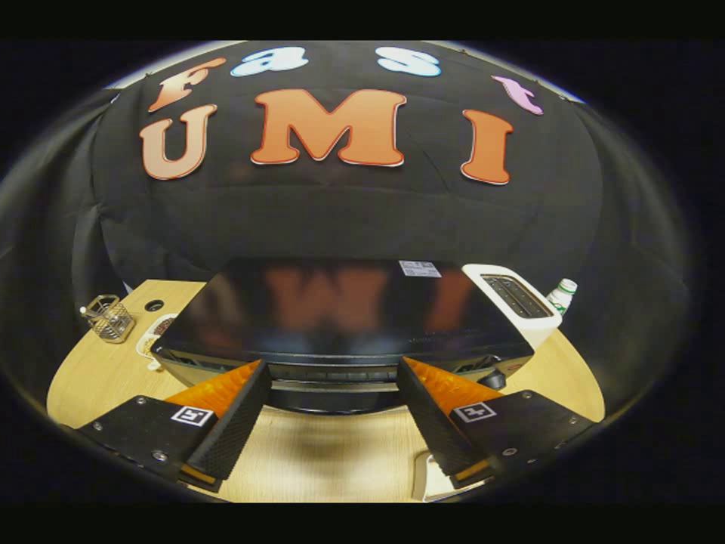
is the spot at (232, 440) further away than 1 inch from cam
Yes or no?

Yes.

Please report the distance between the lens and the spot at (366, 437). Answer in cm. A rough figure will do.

It's about 27 centimetres away.

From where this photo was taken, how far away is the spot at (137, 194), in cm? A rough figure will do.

49 centimetres, roughly.

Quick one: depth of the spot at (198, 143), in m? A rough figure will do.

Estimated at 0.45 metres.

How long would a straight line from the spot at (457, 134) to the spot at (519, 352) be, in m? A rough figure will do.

roughly 0.56 metres

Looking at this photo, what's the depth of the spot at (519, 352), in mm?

I'd say 193 millimetres.

